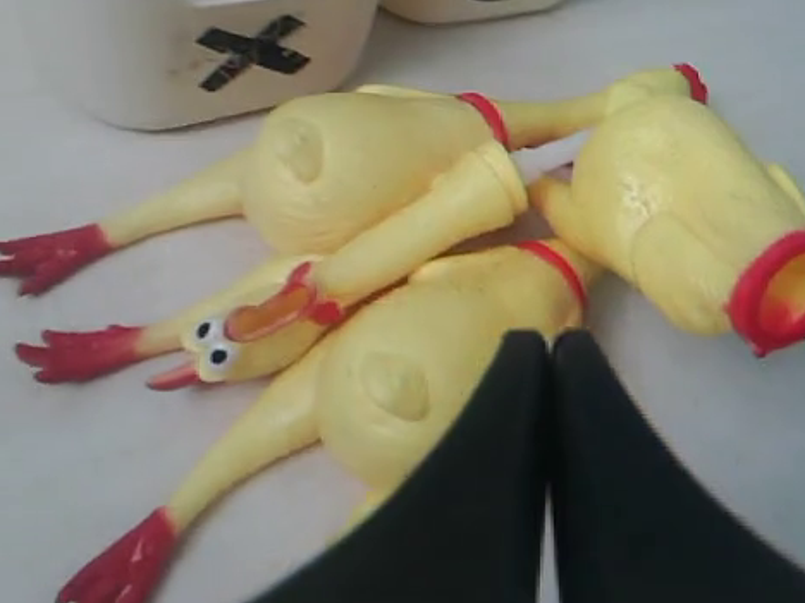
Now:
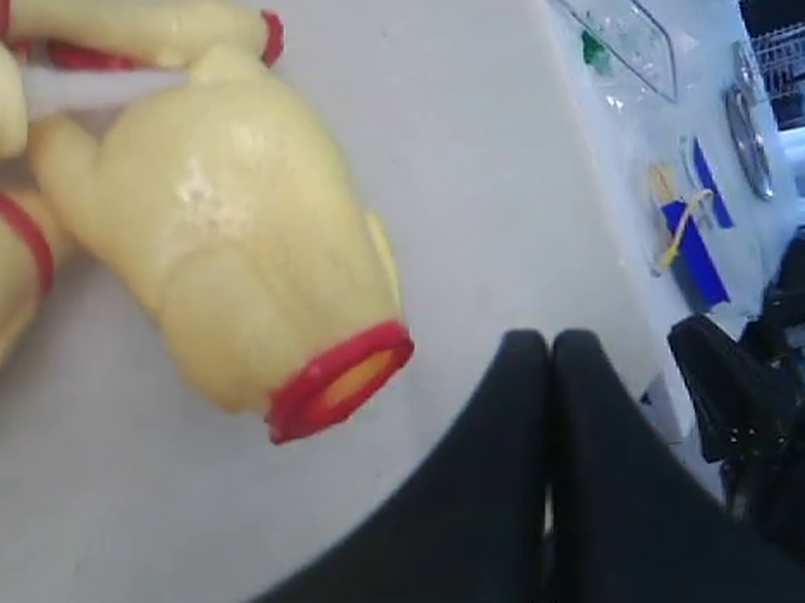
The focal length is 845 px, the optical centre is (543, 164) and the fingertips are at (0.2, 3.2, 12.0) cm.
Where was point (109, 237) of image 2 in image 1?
[593, 242]
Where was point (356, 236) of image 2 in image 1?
[752, 176]
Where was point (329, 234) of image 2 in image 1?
[726, 180]
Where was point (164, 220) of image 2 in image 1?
[616, 213]
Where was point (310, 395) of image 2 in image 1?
[754, 303]
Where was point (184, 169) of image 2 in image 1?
[615, 173]
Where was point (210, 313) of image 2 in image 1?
[664, 265]
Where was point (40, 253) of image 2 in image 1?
[566, 272]
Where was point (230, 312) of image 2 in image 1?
[676, 259]
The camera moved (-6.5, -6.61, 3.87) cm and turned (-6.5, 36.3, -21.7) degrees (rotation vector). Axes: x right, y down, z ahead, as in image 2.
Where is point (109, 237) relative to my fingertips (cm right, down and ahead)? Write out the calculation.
Same point in image 1: (593, 242)
Lens distortion: small
Corrected for the turn = (593, 242) rotated by (6.5, -36.3, 21.7) degrees = (-9, 49)
Parallax in y = 49 − 237 = -188 px
Pixels from centre = 49 − 164 = -115 px
Depth = (focal length × move down − pixels from centre × move ahead) / parallax = (845 × (-6.61) − (-115) × 3.87) / (-188) = (-5585.45 − (-445.05)) / (-188) = -5140.4 / (-188) = 27.3 cm
Right of the camera = (x − centre x) × depth / focal length = (109 − 543) × 27.3 / 845 = -14.0 cm
Down from the camera = (y − centre y) × depth / focal length = (237 − 164) × 27.3 / 845 = 2.4 cm
Offset = (right, down, depth) − fingertips = (-14.0, 2.4, 27.3) − (0.2, 3.2, 12.0) = (-14.2, -0.8, 15.3) cm
Is that point where the fingertips would close? no
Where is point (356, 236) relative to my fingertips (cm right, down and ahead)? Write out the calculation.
Same point in image 1: (752, 176)
Lens distortion: small
Corrected for the turn = (752, 176) rotated by (6.5, -36.3, 21.7) degrees = (207, 50)
Parallax in y = 50 − 236 = -186 px
Pixels from centre = 50 − 164 = -114 px
Depth = (focal length × move down − pixels from centre × move ahead) / parallax = (845 × (-6.61) − (-114) × 3.87) / (-186) = (-5585.45 − (-441.18)) / (-186) = -5144.27 / (-186) = 27.7 cm
Right of the camera = (x − centre x) × depth / focal length = (356 − 543) × 27.7 / 845 = -6.1 cm
Down from the camera = (y − centre y) × depth / focal length = (236 − 164) × 27.7 / 845 = 2.4 cm
Offset = (right, down, depth) − fingertips = (-6.1, 2.4, 27.7) − (0.2, 3.2, 12.0) = (-6.3, -0.8, 15.7) cm
Is that point where the fingertips would close? no
